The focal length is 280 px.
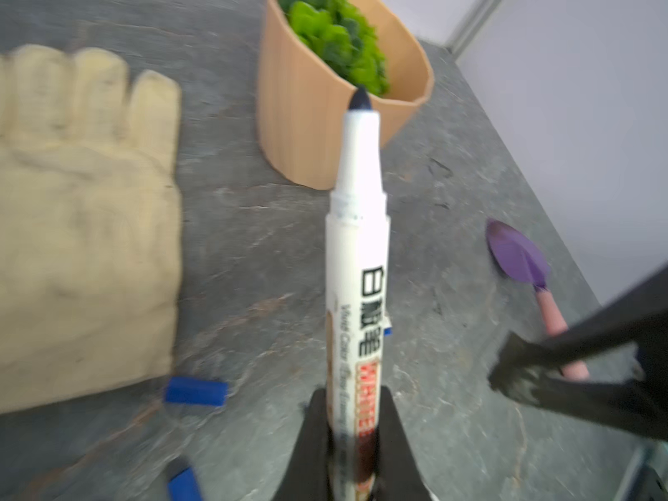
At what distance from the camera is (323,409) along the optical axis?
74 mm

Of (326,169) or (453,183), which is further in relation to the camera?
(453,183)

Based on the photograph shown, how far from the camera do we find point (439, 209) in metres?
0.36

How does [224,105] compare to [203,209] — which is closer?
[203,209]

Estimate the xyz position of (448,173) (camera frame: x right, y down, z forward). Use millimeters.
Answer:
(170, -107, 409)

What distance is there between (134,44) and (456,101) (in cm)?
49.4

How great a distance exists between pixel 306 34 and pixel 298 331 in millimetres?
199

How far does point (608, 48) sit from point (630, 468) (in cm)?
56.6

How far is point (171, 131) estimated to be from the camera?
0.24 m

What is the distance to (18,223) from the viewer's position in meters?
0.18

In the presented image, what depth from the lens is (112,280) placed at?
183mm

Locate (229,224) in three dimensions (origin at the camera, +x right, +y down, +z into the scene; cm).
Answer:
(-8.6, -2.0, 23.8)

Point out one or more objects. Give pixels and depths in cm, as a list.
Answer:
- uncapped white pen (356, 260): 5.6 cm
- pink handle (552, 314): 33.6 cm

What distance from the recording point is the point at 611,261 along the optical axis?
458mm

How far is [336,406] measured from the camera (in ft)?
0.23

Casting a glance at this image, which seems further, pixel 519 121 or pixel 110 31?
pixel 519 121

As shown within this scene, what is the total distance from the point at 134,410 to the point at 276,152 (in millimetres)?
199

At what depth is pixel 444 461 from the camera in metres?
0.23
